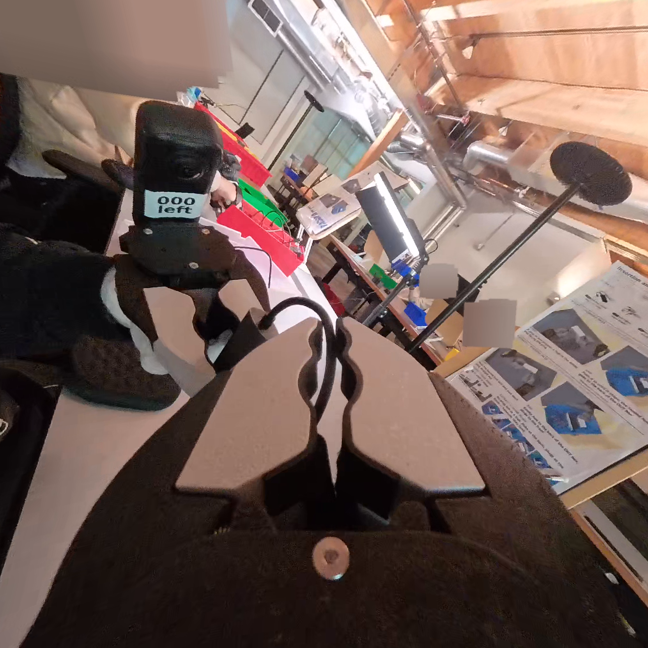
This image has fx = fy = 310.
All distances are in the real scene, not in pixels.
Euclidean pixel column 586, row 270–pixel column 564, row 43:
293.7 centimeters
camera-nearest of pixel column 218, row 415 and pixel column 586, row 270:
pixel column 218, row 415
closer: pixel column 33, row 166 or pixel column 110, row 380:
pixel column 110, row 380
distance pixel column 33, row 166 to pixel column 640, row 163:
509.1 centimeters
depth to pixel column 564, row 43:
308.6 centimeters
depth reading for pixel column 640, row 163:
344.4 centimeters
